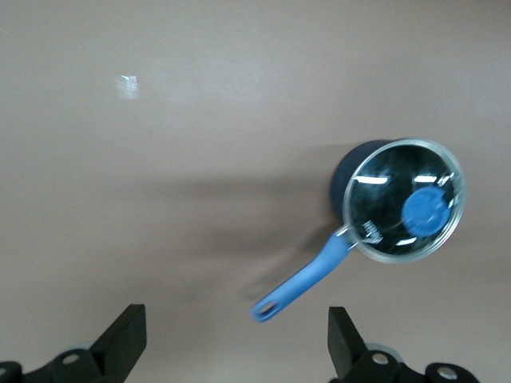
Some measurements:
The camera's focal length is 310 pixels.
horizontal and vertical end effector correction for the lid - 0.201 metres to the right; 0.043 metres up
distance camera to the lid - 0.400 metres
